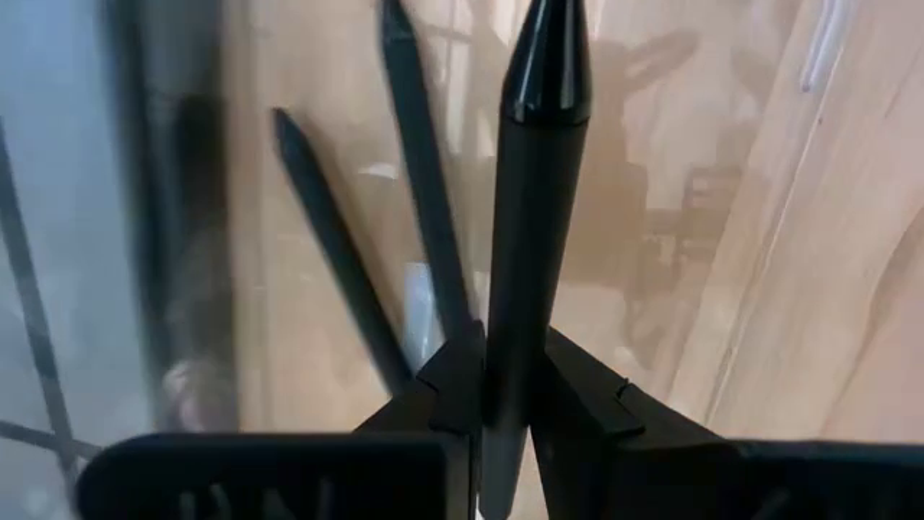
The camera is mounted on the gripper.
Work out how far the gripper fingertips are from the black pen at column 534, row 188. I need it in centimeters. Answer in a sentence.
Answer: From the fingertips, the distance to the black pen at column 534, row 188 comes to 6.0 centimeters.
